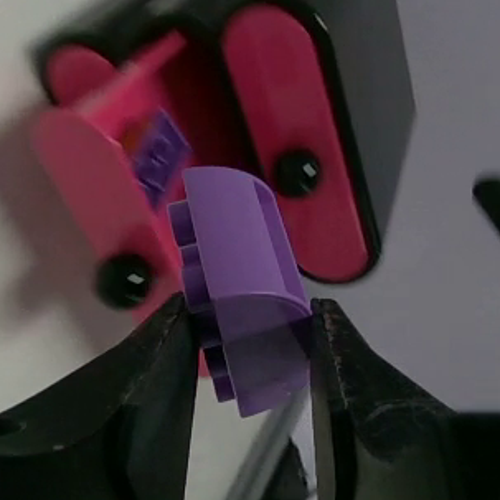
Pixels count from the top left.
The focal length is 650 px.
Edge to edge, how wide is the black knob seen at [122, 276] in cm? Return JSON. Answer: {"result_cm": 2.7}
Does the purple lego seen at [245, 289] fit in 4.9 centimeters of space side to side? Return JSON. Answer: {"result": true}
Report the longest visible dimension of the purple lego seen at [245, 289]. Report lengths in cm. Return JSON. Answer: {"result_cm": 5.8}
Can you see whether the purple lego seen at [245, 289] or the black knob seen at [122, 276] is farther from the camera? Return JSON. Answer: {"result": "black knob"}
